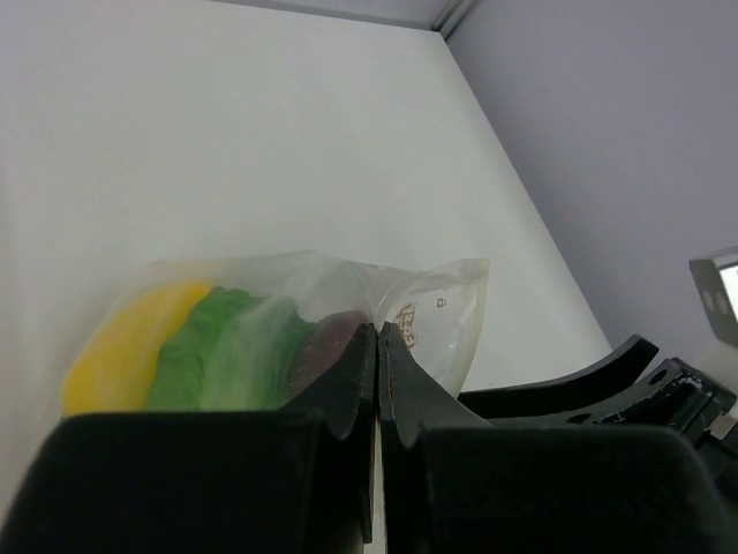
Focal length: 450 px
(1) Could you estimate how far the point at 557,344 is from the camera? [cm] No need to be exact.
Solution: ~55 centimetres
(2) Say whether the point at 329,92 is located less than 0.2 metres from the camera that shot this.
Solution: No
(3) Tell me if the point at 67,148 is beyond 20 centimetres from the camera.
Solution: Yes
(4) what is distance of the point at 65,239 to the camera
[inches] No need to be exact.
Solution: ~13 inches
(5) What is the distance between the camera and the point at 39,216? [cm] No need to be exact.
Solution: ~32 centimetres
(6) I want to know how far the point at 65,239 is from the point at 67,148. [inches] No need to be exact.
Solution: ~3 inches
